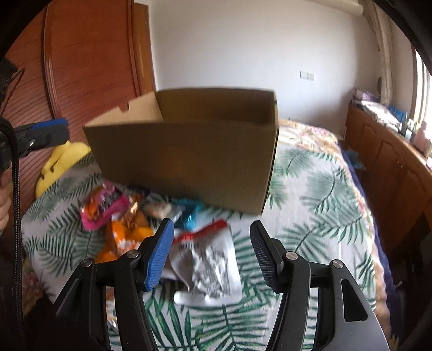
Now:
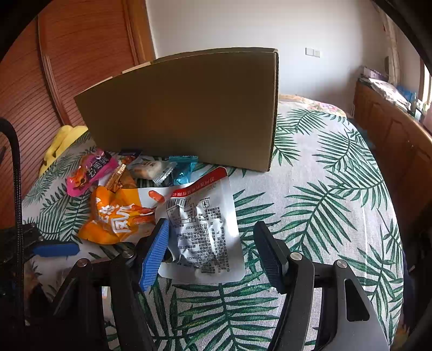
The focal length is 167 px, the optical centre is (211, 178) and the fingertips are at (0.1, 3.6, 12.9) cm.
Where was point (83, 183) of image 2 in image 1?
[97, 217]
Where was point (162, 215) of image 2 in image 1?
[177, 255]
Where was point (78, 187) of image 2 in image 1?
[92, 220]
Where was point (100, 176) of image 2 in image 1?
[113, 211]
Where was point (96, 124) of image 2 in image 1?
[105, 157]
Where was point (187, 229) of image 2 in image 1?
[200, 267]
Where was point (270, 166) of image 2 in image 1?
[263, 210]
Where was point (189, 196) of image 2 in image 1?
[198, 240]
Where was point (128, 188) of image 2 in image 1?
[143, 227]
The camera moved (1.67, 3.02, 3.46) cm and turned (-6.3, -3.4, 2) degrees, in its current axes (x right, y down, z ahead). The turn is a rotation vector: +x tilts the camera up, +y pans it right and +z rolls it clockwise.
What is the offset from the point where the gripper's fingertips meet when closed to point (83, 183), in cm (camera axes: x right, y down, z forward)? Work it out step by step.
Match in image 1: (97, 217)
Lens distortion: too large to triangulate
Estimated depth: about 16.5 cm
Right of the camera: about -16.2 cm
Down from the camera: about 0.6 cm
From the fingertips = (right, down, depth) - fingertips = (-16.2, 0.6, 16.5) - (0.1, 3.6, 12.9) = (-16.3, -3.0, 3.6) cm
Would closing now pinch that exact spot? no
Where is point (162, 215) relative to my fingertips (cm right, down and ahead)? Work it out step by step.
Match in image 1: (177, 255)
Lens distortion: small
Without the rotation = (177, 255) rotated by (6.3, 3.4, -2) degrees = (191, 234)
Shift in x = 191 - 162 = 29 px
Pixels from centre = 191 - 211 = -20 px
Depth = (focal length * move right - pixels from centre * move ahead) / shift = (167 * 1.67 - (-20) * 3.46) / 29 = (278.89 - (-69.2)) / 29 = 348.09 / 29 = 12.0 cm
Right of the camera: about -3.8 cm
Down from the camera: about 2.8 cm
From the fingertips = (right, down, depth) - fingertips = (-3.8, 2.8, 12.0) - (0.1, 3.6, 12.9) = (-3.9, -0.8, -0.9) cm
Would closing now pinch that exact spot? maybe
